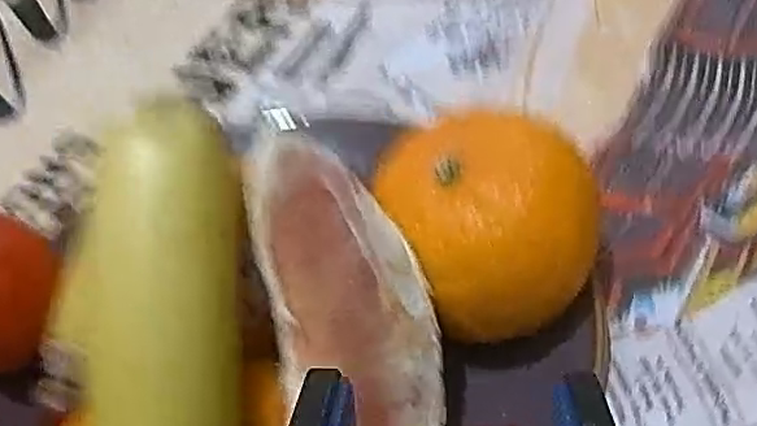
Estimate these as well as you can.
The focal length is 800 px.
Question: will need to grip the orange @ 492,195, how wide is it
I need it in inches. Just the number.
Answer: 2.0

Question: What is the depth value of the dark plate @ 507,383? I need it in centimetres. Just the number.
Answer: 22.2

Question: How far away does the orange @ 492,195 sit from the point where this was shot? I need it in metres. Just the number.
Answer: 0.208

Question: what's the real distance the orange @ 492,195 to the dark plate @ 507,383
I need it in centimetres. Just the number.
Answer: 5.5

